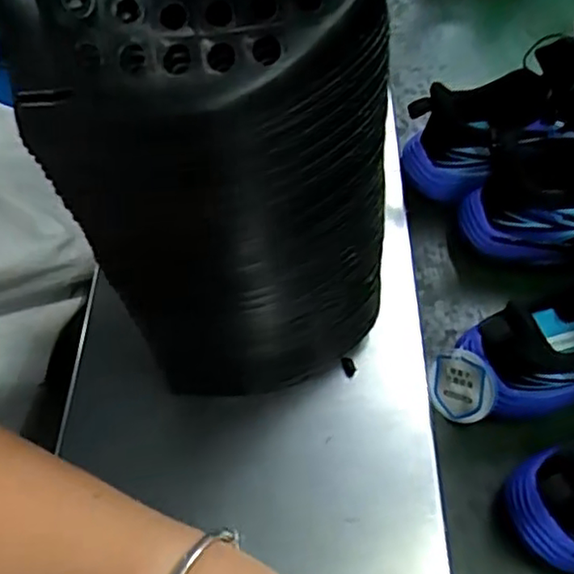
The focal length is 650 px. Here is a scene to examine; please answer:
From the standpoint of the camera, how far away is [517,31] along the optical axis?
2.320ft

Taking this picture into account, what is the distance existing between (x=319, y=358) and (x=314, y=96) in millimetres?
205

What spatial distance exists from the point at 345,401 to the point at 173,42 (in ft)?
0.875

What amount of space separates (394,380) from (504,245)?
14.0cm

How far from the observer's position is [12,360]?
22.07 inches

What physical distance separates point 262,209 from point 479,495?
254 millimetres

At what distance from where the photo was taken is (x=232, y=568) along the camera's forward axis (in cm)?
25.2

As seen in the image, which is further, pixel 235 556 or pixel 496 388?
pixel 496 388

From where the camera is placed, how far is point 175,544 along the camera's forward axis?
25.7 cm

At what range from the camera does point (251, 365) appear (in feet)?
1.322

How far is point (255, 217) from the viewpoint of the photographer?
293 millimetres

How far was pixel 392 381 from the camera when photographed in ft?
1.456

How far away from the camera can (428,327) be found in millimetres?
482

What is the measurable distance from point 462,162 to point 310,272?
0.793 feet

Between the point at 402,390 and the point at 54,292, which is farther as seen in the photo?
the point at 54,292

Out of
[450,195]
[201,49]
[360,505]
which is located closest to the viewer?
[201,49]

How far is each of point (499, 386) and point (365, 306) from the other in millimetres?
102

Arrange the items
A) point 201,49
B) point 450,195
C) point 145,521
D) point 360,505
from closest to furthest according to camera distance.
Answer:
point 201,49 → point 145,521 → point 360,505 → point 450,195

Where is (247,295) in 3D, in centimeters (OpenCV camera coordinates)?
(-2.1, 0.5, 34.3)

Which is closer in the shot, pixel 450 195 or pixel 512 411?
pixel 512 411

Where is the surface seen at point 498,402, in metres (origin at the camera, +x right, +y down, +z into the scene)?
(0.138, 0.075, 0.426)

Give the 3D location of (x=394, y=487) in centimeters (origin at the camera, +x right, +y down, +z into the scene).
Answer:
(6.6, 12.3, 40.1)

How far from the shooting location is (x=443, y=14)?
73.3cm
